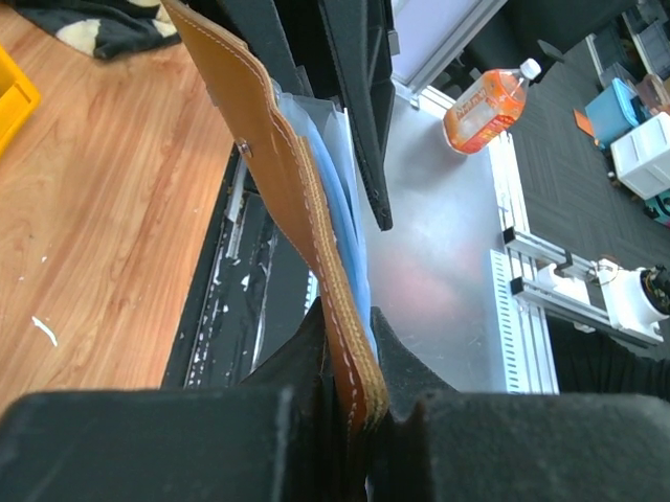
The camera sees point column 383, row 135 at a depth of 0.161 metres.
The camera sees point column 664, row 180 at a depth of 3.261 metres.
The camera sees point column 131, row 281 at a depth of 0.474 metres.
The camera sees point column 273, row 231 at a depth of 0.586 metres.
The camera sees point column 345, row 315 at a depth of 0.090 metres.
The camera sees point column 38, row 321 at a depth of 0.418 metres.
